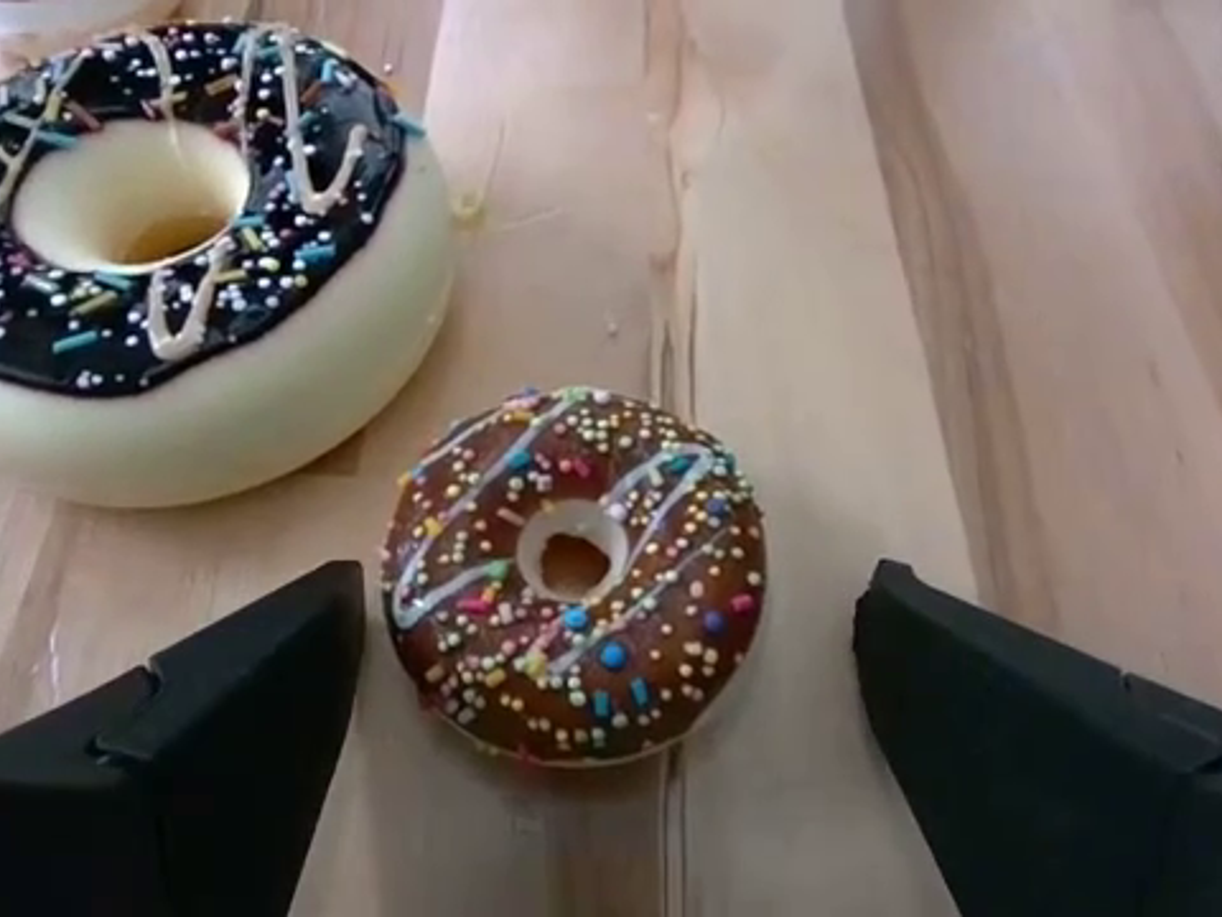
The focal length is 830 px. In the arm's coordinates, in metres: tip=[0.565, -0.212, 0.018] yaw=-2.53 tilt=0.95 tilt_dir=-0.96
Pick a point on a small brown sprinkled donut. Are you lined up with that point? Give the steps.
Small brown sprinkled donut: pixel (579, 574)
Where the gripper would land if lowered vertically: (623, 610)
Offset right in the image ≈ -0.006 m
Offset up in the image ≈ 0.000 m
Image right, in the arm's axes = (cos(yaw), sin(yaw)) = (cos(-2.53), sin(-2.53)) = (-0.819, -0.574)
Image up, in the arm's axes = (-sin(yaw), cos(yaw)) = (0.574, -0.819)
Move = offset right × image right + offset up × image up = -0.006 × (-0.819, -0.574) + 0.000 × (0.574, -0.819) = (0.005, 0.003) m
Goal = tip + move = (0.565, -0.212) + (0.005, 0.003) = (0.570, -0.209) m
Distance to move = √(0.005² + 0.003²) = 0.006 m
Lined up (within 0.02 m)? 0.006 < 0.02, so yes
